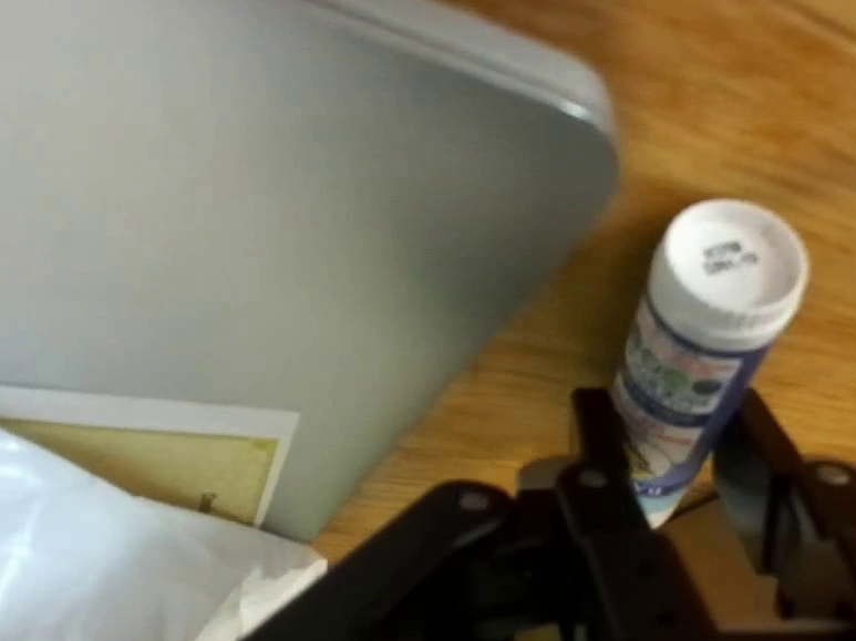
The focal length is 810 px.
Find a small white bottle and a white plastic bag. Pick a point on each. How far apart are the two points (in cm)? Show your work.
Small white bottle: at (729, 280), depth ≈ 11.3 cm
White plastic bag: at (3, 577), depth ≈ 12.5 cm
Offset in the image plane ≈ 11.8 cm
Depth offset = 12.5 − 11.3 = 1.2 cm
Straight-line distance = √(offset in the image plane² + depth offset²) = √(11.8² + 1.2²) = 11.9 cm
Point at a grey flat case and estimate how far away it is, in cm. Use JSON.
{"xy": [193, 203], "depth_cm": 10.2}
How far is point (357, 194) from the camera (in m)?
0.10
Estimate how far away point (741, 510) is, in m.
0.15
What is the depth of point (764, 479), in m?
0.14
